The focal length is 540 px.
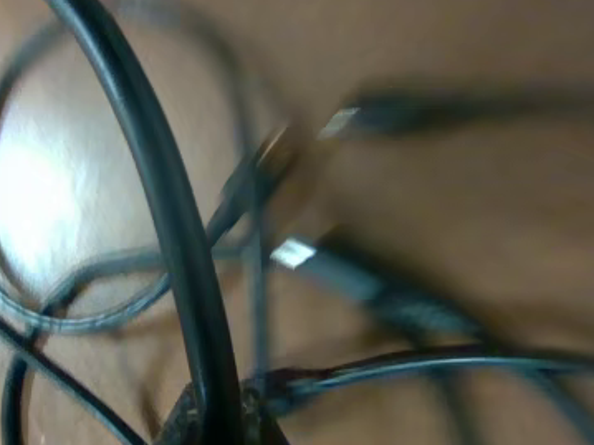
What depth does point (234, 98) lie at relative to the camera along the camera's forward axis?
0.185m

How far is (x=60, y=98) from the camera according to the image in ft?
0.693

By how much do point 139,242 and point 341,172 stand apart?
0.250ft

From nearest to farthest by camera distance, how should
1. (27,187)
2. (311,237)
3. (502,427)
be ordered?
(502,427) < (311,237) < (27,187)

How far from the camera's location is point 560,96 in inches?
6.06

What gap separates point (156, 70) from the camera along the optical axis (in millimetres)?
198

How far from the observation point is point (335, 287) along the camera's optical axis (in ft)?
0.541

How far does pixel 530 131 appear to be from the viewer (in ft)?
0.508

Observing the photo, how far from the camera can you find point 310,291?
0.167 metres

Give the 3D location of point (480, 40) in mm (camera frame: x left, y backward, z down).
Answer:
(-52, -163, -53)

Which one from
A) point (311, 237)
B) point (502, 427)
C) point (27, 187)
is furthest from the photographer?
point (27, 187)

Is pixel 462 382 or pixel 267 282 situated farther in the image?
pixel 267 282

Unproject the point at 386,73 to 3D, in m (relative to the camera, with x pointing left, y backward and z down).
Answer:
(-0.027, -0.170, -0.046)

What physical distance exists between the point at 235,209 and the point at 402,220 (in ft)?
0.177

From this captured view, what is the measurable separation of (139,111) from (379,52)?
4.49 inches

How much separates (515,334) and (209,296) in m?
0.102

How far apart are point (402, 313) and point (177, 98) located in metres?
0.108

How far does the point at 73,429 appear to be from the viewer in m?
0.187

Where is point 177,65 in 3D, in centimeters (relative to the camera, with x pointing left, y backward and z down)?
(4.4, -19.5, -5.8)

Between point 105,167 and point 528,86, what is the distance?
0.473 feet

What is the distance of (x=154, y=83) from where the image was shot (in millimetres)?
197

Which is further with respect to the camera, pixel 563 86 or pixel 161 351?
pixel 161 351
